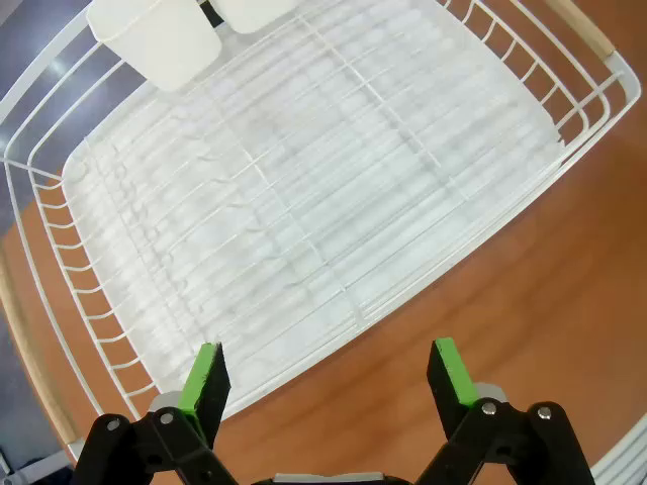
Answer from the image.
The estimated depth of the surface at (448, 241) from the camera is 0.282 m.
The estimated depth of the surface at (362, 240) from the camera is 0.290 m.
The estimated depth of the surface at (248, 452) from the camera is 0.282 m.
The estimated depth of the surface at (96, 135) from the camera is 0.336 m.
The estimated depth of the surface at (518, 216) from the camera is 0.275 m.
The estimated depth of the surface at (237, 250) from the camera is 0.304 m.
